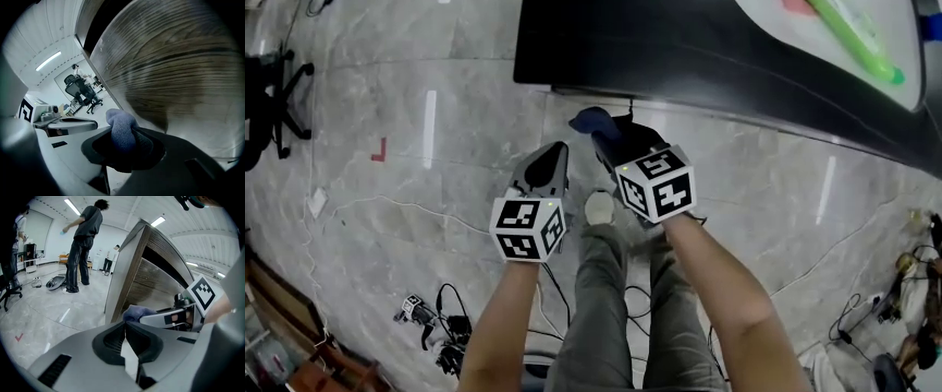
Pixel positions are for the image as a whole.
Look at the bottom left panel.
Between point [96, 243] and the cloth seen at [135, 312], the greater distance from the camera belongs to point [96, 243].
As far as I can tell, point [102, 272] is 2938 millimeters from the camera.
Straight-line distance, point [96, 243] to the cloth seen at [135, 312]: 3887 millimeters.
In this image, the depth of point [91, 322] is roughly 567 millimeters.
The camera sees point [163, 295] at a depth of 202 millimeters.
